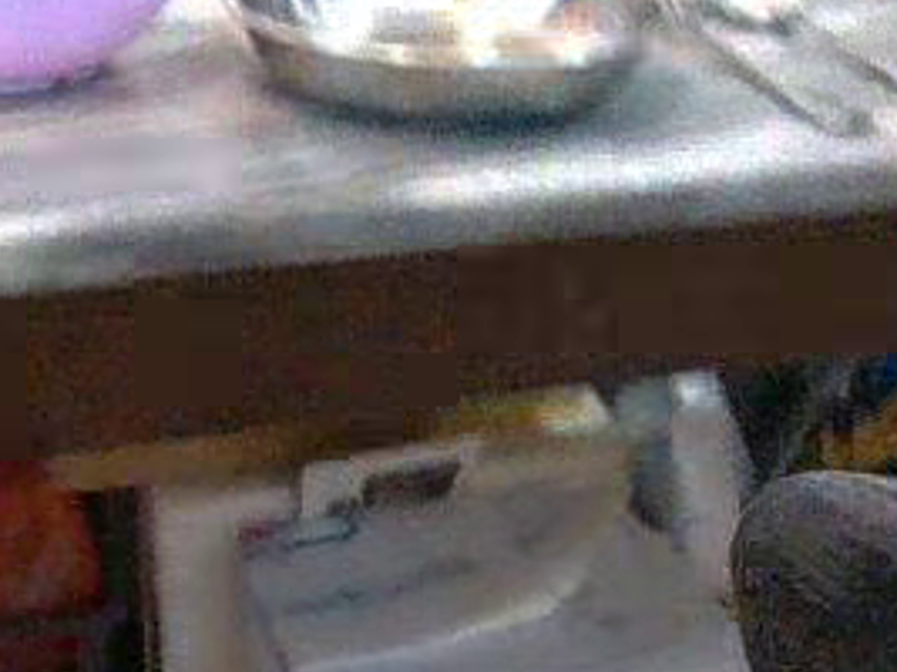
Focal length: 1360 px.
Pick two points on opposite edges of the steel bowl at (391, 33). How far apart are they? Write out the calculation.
Physical span ≈ 15.0 cm
Opposite edges: (246, 33), (646, 33)
Span in pixels = 646 - 246 = 400 px
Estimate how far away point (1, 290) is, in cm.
39.8
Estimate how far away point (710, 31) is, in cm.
56.7
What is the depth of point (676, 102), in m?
0.492
